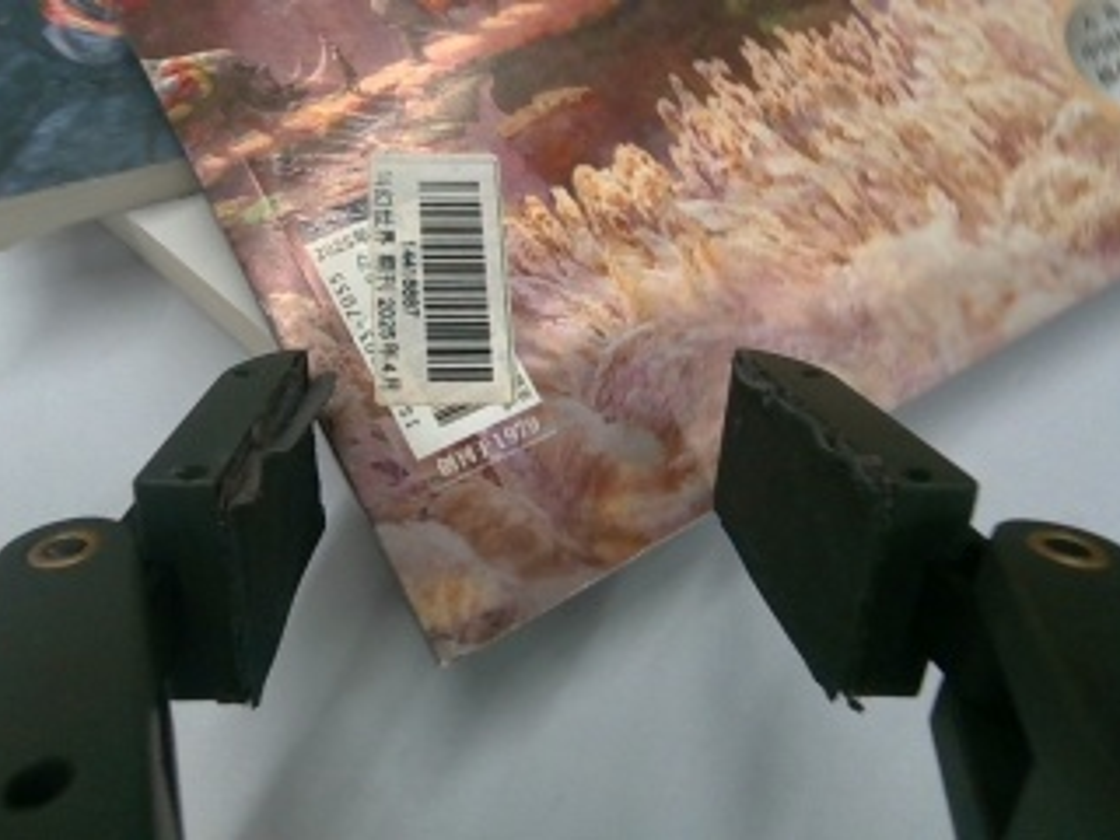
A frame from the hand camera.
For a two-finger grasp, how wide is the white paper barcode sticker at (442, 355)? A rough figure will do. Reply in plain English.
2 centimeters
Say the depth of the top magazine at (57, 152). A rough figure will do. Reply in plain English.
It's 12 centimeters away.
